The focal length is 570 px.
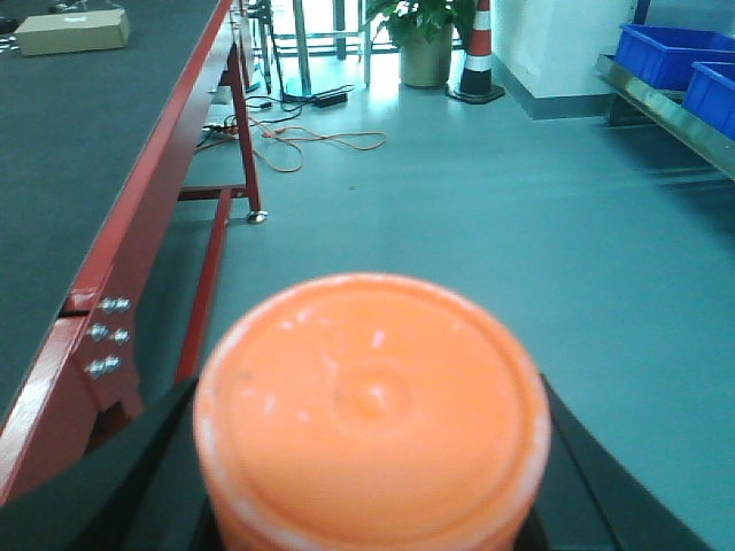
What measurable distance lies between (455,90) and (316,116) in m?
0.765

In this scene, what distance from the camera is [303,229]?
6.799ft

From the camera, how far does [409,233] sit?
2.047 m

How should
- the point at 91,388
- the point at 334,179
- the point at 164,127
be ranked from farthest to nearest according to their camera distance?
the point at 334,179, the point at 164,127, the point at 91,388

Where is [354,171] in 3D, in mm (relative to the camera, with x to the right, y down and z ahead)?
(-8, -335, 2397)

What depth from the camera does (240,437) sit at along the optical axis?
0.263 feet

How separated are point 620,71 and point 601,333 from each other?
1297mm

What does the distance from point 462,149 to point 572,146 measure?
0.500 m

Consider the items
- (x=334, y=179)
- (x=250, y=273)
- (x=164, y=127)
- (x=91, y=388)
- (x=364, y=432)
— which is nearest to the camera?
(x=364, y=432)

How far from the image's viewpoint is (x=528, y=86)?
9.160 feet

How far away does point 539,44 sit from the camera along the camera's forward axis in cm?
264.7

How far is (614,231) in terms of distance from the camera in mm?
2066

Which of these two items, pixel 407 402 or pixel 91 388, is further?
pixel 91 388

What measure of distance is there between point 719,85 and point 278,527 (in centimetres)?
233.0

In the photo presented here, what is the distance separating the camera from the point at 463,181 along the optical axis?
2336 mm

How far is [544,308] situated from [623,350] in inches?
9.54

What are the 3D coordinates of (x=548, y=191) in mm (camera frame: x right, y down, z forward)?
(767, -239, 2279)

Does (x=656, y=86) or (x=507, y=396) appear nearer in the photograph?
(x=507, y=396)

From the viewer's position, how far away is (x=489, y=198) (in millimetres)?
2239

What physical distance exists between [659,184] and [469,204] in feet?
2.625

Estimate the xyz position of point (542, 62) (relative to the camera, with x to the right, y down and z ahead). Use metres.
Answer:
(0.860, -0.871, 2.642)

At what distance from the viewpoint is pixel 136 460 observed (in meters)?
0.085

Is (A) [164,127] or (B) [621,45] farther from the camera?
(B) [621,45]
